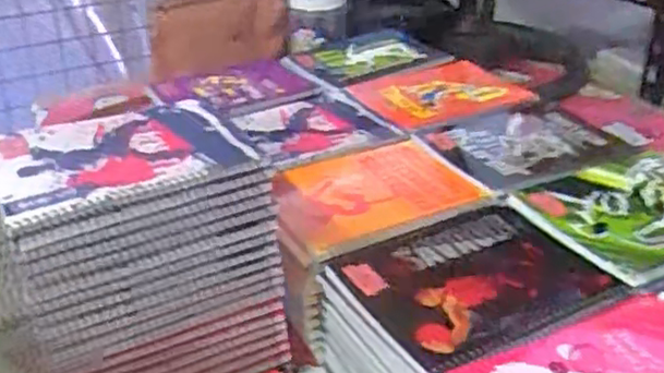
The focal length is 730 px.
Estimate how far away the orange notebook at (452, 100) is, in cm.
95.3
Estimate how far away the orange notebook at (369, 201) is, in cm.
73.0
